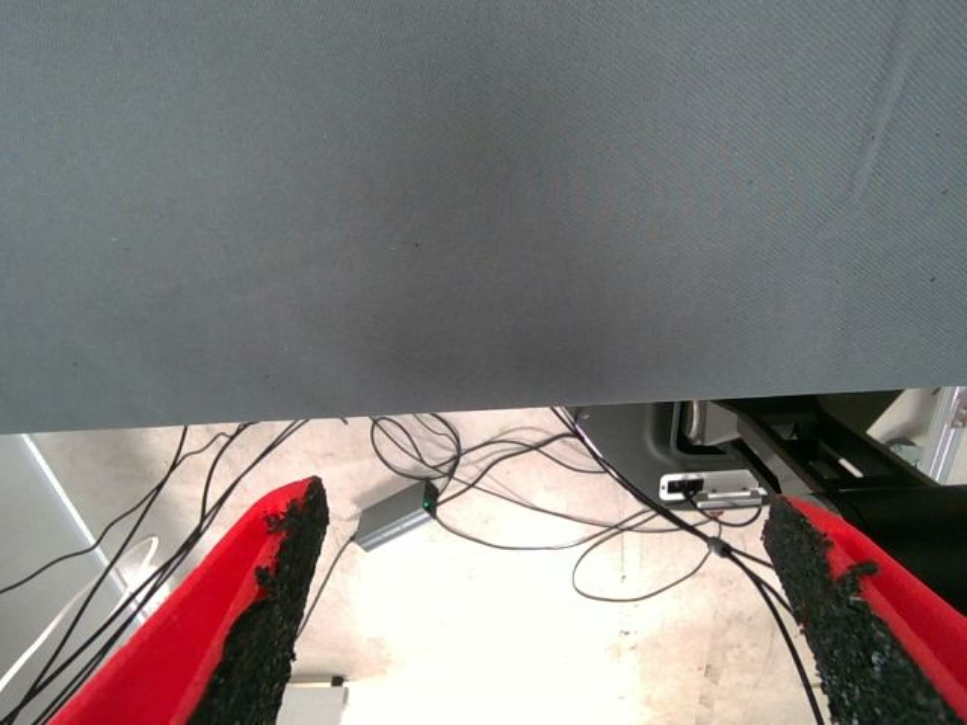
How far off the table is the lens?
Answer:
17.1cm
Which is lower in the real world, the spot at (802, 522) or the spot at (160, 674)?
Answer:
The spot at (802, 522)
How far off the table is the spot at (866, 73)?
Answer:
0.0cm
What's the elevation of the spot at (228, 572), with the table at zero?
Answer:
12.4cm
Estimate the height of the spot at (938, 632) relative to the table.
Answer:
13.1cm
